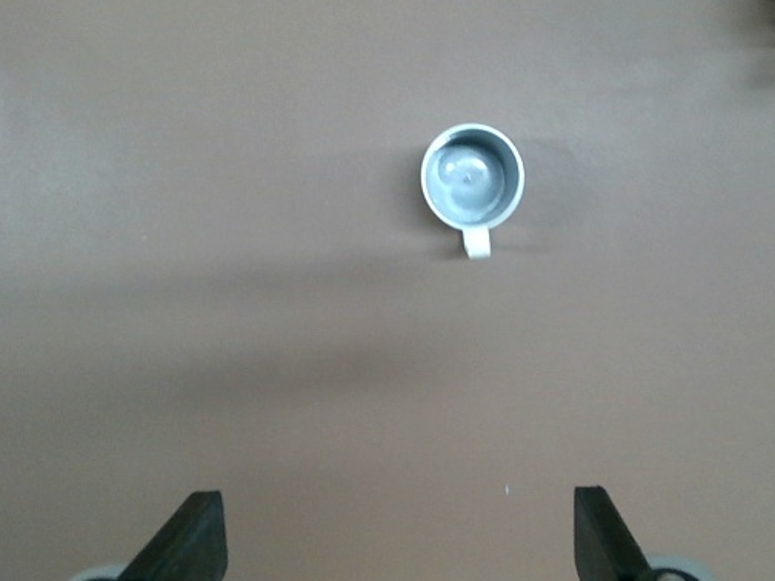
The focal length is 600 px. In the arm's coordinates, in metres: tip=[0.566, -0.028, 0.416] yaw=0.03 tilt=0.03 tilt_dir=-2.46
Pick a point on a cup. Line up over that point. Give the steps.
Cup: pixel (472, 174)
Going straight down, the gripper lands at: (436, 283)
Error right in the image ≈ 0.035 m
Error up in the image ≈ 0.105 m
Image right, in the arm's axes = (cos(yaw), sin(yaw)) = (cos(0.03), sin(0.03)) = (1.000, 0.030)
Image up, in the arm's axes = (-sin(yaw), cos(yaw)) = (-0.030, 1.000)
Move = error right × image right + error up × image up = 0.035 × (1.000, 0.030) + 0.105 × (-0.030, 1.000) = (0.032, 0.106) m
Goal = tip + move = (0.566, -0.028) + (0.032, 0.106) = (0.598, 0.078) m
Length of the move = √(0.032² + 0.106²) = 0.111 m
Already lined up (within 0.02 m)? 0.111 ≥ 0.02, so no
